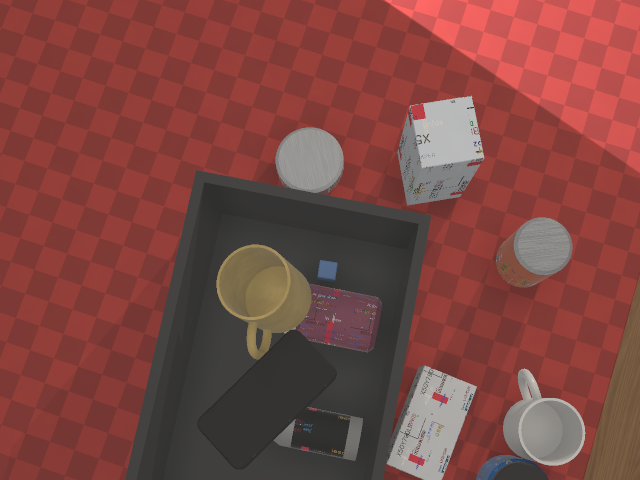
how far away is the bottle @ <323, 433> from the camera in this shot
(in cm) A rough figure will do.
106
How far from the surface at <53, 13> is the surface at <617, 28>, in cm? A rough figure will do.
74
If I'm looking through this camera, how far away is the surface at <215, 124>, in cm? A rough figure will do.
119
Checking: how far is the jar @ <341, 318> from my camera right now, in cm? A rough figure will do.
107
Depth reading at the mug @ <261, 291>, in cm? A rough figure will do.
108
